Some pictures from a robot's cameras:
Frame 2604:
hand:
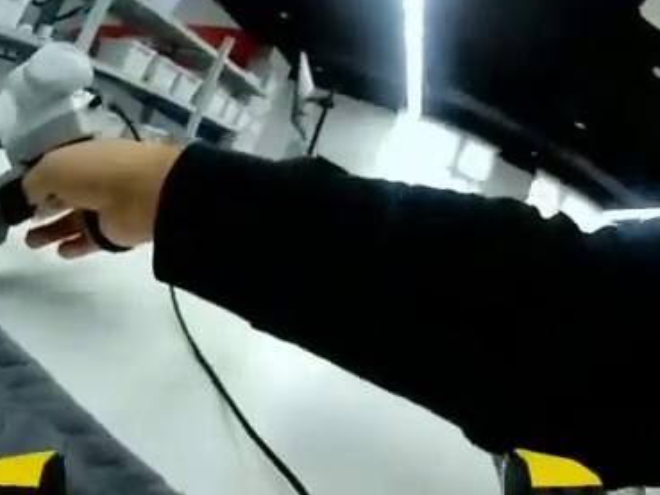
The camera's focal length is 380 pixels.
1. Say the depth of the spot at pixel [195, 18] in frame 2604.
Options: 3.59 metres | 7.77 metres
3.59 metres
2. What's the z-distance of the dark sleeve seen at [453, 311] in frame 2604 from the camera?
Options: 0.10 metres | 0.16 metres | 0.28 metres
0.16 metres
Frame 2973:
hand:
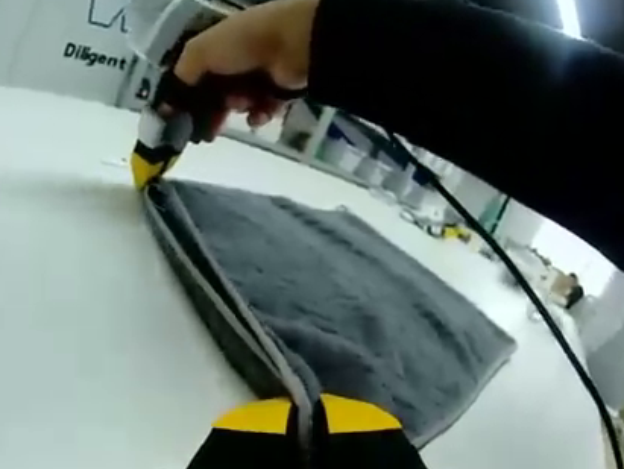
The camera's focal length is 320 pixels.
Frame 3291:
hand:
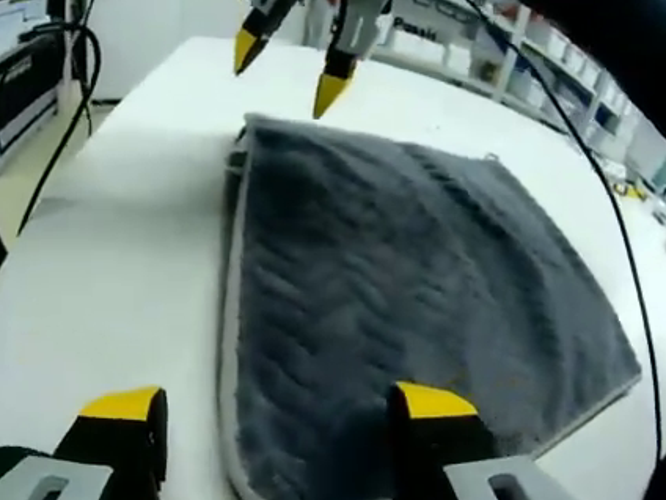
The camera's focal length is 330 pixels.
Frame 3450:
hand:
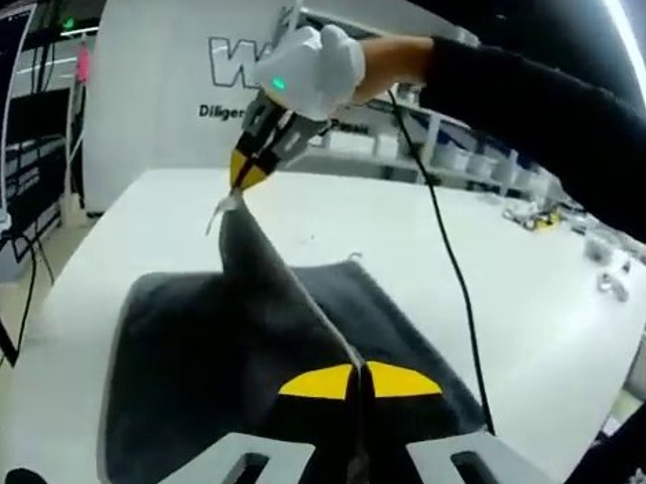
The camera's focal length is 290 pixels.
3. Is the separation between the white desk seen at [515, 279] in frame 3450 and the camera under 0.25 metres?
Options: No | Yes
No
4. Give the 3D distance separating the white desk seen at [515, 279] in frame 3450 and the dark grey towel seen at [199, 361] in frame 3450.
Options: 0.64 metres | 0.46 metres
0.64 metres
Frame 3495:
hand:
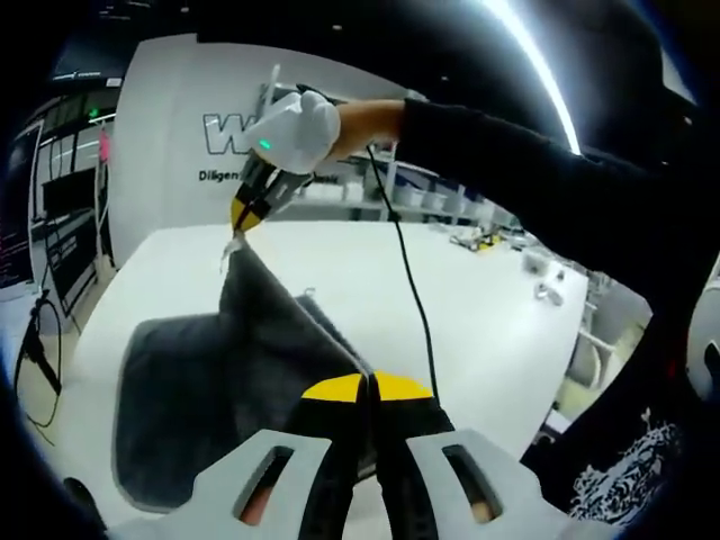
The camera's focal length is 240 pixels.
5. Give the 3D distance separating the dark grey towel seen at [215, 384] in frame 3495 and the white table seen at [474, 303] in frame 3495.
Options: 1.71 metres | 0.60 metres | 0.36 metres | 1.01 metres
0.60 metres
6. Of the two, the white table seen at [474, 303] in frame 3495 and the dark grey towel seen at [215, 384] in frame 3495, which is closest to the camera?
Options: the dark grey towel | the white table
the dark grey towel
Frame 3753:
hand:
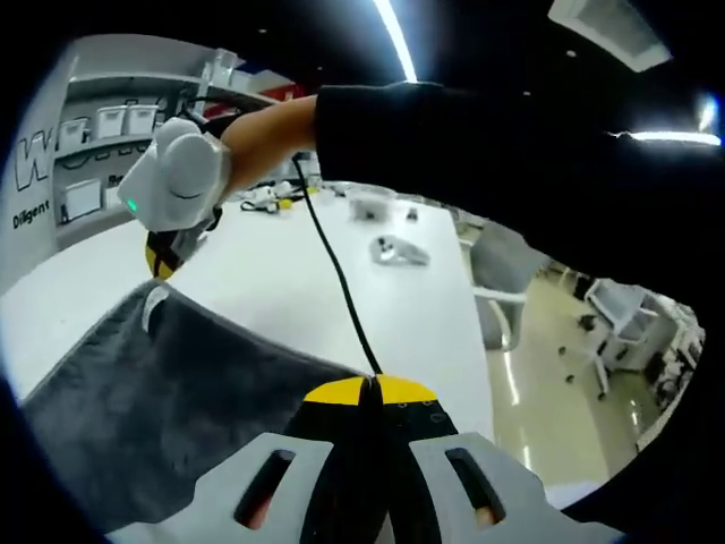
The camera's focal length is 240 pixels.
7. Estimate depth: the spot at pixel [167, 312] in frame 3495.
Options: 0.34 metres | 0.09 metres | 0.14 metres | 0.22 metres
0.34 metres
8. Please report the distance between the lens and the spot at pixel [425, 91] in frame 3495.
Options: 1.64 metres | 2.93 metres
2.93 metres
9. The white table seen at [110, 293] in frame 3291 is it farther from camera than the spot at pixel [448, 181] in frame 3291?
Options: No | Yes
No
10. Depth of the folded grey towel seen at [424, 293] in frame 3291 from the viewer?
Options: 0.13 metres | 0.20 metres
0.20 metres
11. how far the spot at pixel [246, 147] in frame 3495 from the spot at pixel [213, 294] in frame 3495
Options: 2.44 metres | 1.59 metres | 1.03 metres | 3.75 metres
2.44 metres
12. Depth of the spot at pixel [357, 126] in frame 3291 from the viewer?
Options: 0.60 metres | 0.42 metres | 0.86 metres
0.42 metres
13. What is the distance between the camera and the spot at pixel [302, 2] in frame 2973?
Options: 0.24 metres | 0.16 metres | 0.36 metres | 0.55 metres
0.16 metres
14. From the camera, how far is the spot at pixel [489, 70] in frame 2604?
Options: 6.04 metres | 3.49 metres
3.49 metres
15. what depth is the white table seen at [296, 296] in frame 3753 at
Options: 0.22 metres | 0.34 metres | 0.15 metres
0.34 metres
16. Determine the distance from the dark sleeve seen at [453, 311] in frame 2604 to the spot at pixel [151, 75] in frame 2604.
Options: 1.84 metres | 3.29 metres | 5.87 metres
3.29 metres
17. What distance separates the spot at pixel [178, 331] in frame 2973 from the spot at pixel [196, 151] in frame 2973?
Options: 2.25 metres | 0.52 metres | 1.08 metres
0.52 metres
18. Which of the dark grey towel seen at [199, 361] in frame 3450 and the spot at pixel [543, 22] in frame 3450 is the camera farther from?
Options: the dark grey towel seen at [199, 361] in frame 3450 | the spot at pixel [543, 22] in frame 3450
the spot at pixel [543, 22] in frame 3450
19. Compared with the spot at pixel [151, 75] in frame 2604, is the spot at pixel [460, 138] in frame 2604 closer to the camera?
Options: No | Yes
No
